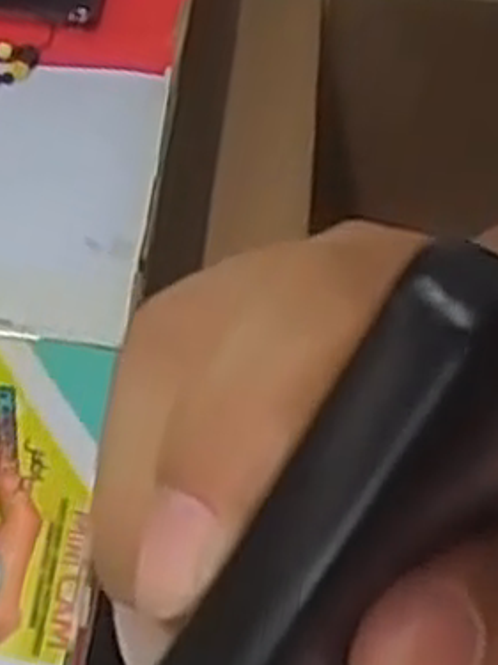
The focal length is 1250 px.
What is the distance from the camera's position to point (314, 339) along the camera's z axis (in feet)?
0.496

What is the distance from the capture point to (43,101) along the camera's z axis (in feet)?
1.962

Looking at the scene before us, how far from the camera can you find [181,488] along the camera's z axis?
0.493 feet

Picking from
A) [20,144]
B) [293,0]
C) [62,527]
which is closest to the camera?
[62,527]

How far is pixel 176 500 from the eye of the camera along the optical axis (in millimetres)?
150

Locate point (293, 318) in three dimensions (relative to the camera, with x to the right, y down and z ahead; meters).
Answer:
(0.005, -0.002, 0.154)

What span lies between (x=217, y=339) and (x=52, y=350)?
35.6 centimetres

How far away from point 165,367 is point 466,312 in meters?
0.042

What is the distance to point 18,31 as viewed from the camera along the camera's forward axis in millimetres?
611

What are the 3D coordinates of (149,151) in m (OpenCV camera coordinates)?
(-0.046, -0.084, 0.577)

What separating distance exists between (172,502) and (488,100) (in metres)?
0.799

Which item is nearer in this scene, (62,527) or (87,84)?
(62,527)

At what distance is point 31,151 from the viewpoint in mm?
584

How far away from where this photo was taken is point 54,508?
18.40 inches

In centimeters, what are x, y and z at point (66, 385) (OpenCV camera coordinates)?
(-7.2, 2.1, 49.7)

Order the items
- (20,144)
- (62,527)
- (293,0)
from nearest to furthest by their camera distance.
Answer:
(62,527), (20,144), (293,0)

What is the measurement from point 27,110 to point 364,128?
1.304ft

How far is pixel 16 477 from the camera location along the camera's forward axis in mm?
475

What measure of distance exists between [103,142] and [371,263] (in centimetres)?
44.3

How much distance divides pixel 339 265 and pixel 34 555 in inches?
12.82

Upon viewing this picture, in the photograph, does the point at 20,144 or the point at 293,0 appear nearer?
the point at 20,144

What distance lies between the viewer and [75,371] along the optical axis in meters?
0.499
